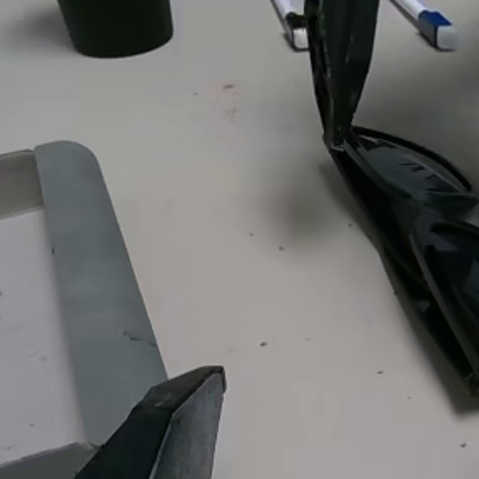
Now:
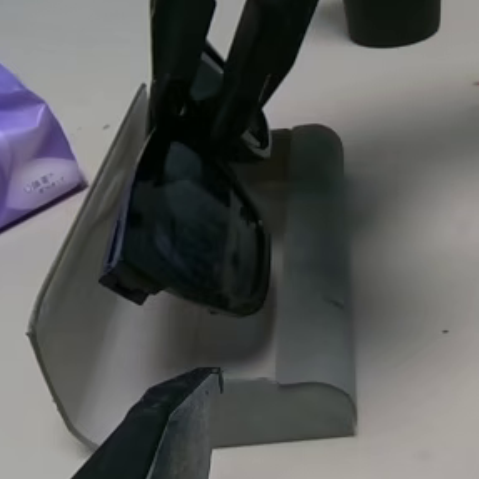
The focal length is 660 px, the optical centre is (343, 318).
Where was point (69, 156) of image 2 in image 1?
out of view
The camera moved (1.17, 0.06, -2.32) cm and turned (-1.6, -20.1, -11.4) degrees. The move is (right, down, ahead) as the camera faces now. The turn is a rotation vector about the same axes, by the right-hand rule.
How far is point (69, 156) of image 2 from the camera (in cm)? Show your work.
In image 1: out of view, so can't triangulate
Depth by eye ≈ 31.2 cm
